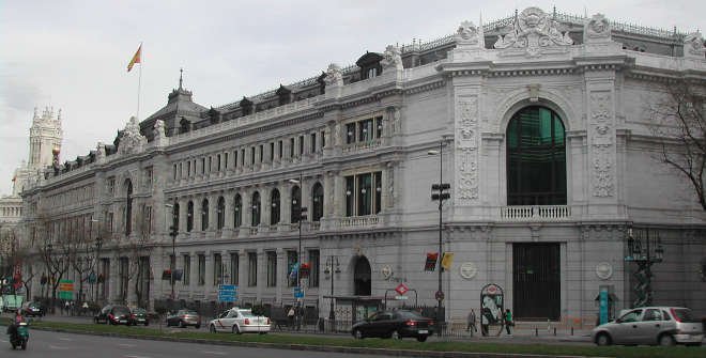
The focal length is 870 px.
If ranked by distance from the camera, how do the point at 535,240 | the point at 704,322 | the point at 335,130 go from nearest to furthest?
1. the point at 704,322
2. the point at 535,240
3. the point at 335,130

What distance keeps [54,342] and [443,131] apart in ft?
90.7

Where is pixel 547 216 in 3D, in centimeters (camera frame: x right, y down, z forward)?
(1186, 229, 5341)

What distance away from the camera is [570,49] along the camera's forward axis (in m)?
54.1

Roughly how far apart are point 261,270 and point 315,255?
24.3 ft

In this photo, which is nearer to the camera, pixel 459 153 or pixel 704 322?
pixel 704 322

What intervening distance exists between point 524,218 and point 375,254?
12.0 metres

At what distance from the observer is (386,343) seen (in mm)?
35344

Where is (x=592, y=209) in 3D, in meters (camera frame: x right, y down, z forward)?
(14.27, 1.85, 52.19)

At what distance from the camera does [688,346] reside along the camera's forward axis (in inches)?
1300

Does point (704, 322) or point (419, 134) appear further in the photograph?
point (419, 134)

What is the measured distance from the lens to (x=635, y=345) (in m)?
35.5

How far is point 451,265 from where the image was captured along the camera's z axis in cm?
5406

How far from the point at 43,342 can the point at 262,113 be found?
38.5 metres

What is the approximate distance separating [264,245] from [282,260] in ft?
10.9

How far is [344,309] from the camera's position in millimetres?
55969

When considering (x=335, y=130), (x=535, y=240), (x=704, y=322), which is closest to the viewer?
(x=704, y=322)

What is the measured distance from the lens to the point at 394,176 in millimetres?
60656

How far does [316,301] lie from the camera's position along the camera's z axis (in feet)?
221

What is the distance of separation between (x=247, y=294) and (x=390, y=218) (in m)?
21.1

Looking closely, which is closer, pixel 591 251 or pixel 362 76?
pixel 591 251

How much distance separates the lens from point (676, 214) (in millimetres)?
55250

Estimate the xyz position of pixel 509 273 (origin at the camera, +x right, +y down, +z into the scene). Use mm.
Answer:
(9664, 5805, 53938)
